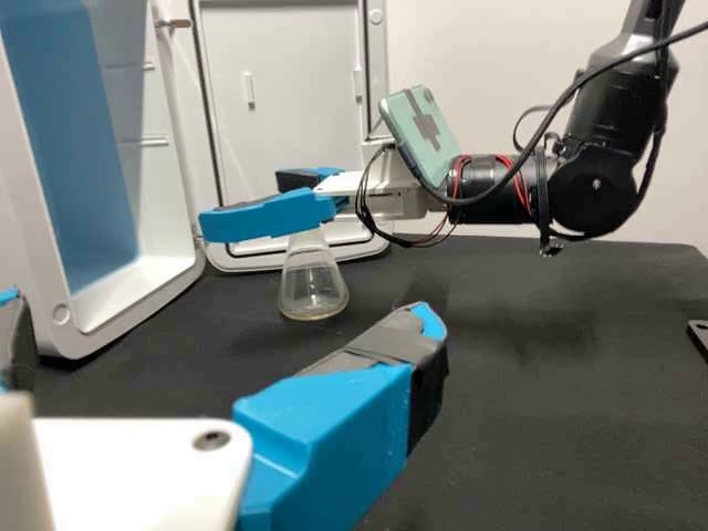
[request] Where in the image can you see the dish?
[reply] I can't see the dish here.
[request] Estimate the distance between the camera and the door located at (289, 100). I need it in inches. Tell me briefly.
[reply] It's 21.4 inches away.
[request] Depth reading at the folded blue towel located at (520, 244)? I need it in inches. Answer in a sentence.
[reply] I can't answer that: there isn't a folded blue towel in the photo.
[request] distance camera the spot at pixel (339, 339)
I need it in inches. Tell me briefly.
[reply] Roughly 18.6 inches.
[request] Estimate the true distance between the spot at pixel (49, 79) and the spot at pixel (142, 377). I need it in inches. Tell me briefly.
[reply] Estimated: 11.9 inches.
